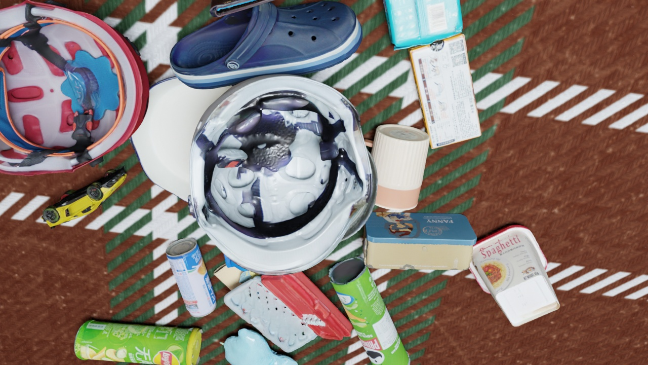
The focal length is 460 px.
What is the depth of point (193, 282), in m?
0.78
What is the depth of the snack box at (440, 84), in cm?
66.4
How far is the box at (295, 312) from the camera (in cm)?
81.7
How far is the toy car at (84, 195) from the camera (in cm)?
73.0
